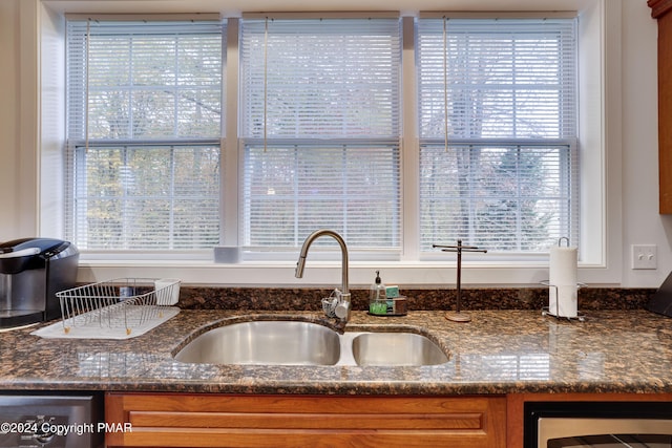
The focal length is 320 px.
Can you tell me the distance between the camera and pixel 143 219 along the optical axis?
168cm

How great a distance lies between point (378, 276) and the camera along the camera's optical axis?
144 cm

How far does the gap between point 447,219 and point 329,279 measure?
0.68 meters

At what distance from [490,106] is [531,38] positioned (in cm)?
41

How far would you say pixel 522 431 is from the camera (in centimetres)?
85

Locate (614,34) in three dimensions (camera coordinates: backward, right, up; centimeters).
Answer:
(-152, 131, 89)

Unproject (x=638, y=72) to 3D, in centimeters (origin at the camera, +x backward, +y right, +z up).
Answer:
(-152, 143, 71)

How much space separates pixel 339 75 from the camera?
1650mm

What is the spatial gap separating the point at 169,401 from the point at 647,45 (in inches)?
94.9

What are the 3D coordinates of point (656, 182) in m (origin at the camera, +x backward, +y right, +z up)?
(-1.51, 1.50, 0.20)

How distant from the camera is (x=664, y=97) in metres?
1.48

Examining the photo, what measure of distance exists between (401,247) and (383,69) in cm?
91

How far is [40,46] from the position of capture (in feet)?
5.18

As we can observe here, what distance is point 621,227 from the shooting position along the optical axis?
4.93ft

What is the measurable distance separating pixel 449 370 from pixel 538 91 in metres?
1.52

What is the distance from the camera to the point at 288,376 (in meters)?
0.87

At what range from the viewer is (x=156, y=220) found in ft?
5.51

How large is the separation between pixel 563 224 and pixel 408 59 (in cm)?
115
